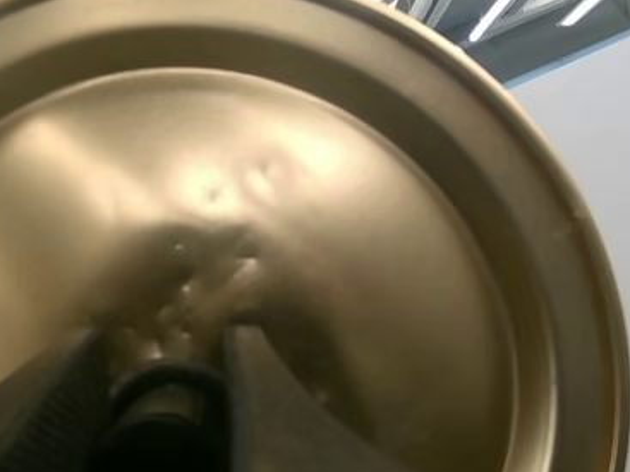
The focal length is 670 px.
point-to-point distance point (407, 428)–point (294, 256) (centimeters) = 4
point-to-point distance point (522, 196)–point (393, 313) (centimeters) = 4
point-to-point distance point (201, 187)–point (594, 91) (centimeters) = 53
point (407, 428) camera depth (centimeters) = 15
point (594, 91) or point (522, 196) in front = point (522, 196)
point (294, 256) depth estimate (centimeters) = 14
